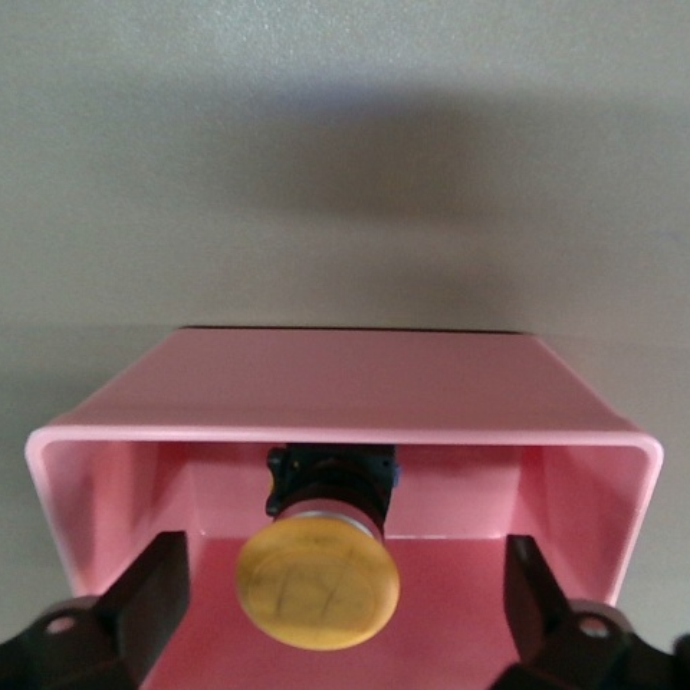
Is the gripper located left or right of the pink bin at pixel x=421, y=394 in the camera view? left
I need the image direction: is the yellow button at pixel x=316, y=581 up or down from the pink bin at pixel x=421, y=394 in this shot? down
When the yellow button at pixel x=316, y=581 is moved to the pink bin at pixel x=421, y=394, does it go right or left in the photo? right
